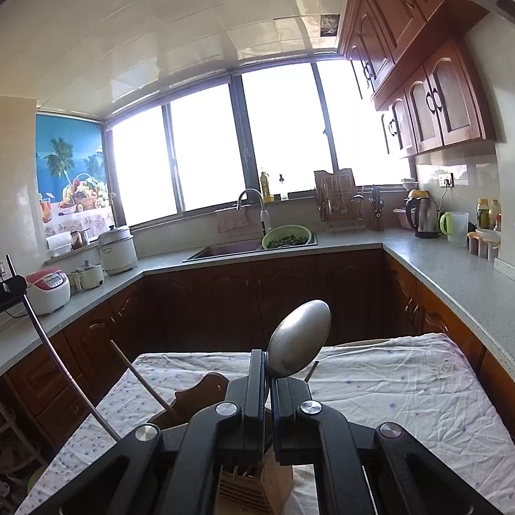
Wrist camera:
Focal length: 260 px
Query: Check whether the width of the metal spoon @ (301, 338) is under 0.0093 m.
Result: No
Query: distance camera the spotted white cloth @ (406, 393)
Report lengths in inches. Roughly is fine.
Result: Somewhere near 15 in.
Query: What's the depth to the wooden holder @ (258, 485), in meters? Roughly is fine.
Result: Approximately 0.19 m.
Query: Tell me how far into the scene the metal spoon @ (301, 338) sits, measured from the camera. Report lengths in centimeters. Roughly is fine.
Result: It's 10 cm away.
